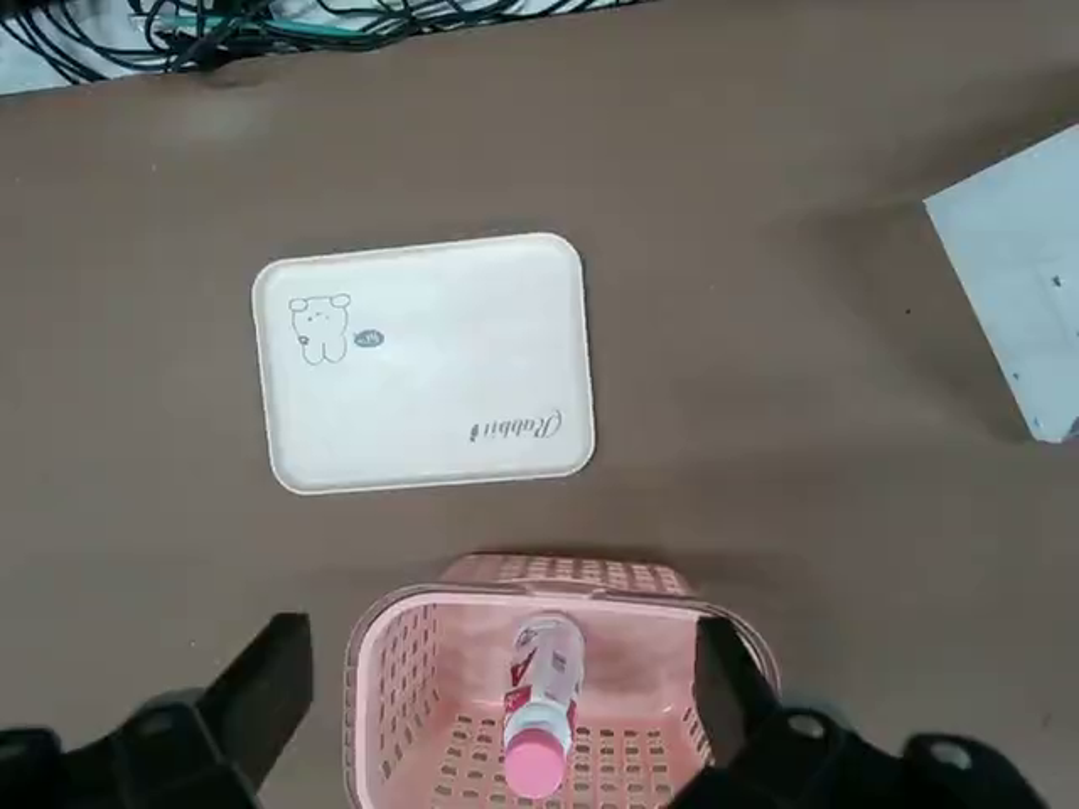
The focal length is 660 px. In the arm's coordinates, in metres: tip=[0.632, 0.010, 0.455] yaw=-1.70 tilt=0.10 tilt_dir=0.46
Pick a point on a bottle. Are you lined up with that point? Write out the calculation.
Bottle: pixel (548, 648)
Going straight down, the gripper lands at: (569, 447)
Gap right in the picture: about -0.014 m
Gap up in the picture: about -0.157 m
Picture right, in the arm's axes = (cos(yaw), sin(yaw)) = (cos(-1.70), sin(-1.70)) = (-0.129, -0.992)
Picture up, in the arm's axes = (-sin(yaw), cos(yaw)) = (0.992, -0.129)
Move = gap right * picture right + gap up * picture up = -0.014 * (-0.129, -0.992) + (-0.157) * (0.992, -0.129) = (-0.154, 0.034) m
Goal = tip + move = (0.632, 0.010) + (-0.154, 0.034) = (0.478, 0.044) m
Distance to move = sqrt((-0.154)^2 + 0.034^2) = 0.158 m
Lined up (within 0.02 m)? 0.158 >= 0.02, so no
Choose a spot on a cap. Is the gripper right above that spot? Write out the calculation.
Cap: pixel (533, 750)
Going straight down, the gripper lands at: (569, 447)
Gap right in the picture: about -0.016 m
Gap up in the picture: about -0.179 m
Picture right, in the arm's axes = (cos(yaw), sin(yaw)) = (cos(-1.70), sin(-1.70)) = (-0.129, -0.992)
Picture up, in the arm's axes = (-sin(yaw), cos(yaw)) = (0.992, -0.129)
Move = gap right * picture right + gap up * picture up = -0.016 * (-0.129, -0.992) + (-0.179) * (0.992, -0.129) = (-0.176, 0.039) m
Goal = tip + move = (0.632, 0.010) + (-0.176, 0.039) = (0.456, 0.049) m
Distance to move = sqrt((-0.176)^2 + 0.039^2) = 0.180 m
Lined up (within 0.02 m)? 0.180 >= 0.02, so no
